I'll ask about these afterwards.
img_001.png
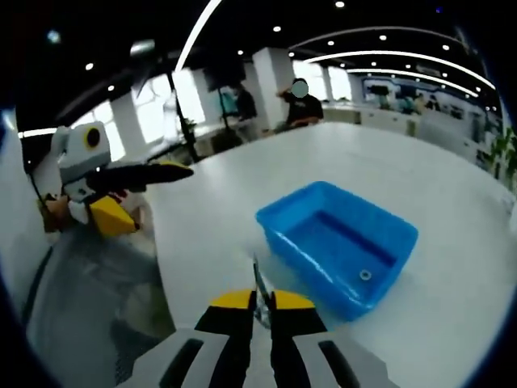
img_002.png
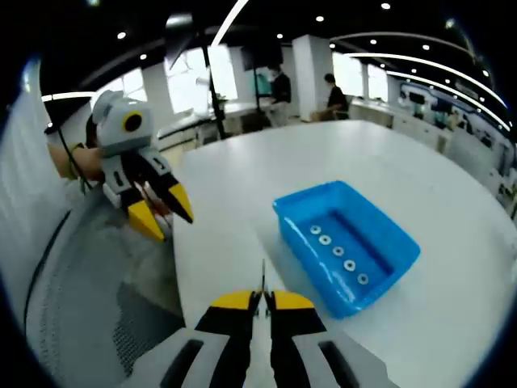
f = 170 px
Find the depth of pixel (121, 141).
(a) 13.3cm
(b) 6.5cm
a
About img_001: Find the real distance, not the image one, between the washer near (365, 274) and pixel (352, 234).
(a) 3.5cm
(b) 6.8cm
b
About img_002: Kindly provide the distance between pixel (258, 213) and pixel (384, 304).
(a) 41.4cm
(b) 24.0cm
b
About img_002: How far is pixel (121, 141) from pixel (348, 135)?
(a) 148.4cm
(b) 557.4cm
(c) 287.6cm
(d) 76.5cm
d
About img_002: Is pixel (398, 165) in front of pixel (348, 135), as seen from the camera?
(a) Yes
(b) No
a
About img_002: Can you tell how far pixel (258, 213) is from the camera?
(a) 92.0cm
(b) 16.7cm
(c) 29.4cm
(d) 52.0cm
c
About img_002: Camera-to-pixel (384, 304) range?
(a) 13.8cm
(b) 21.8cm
a
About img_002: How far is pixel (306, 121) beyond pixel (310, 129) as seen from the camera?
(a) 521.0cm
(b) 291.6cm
b
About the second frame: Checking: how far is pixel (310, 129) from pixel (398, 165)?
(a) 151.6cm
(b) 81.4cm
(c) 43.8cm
c
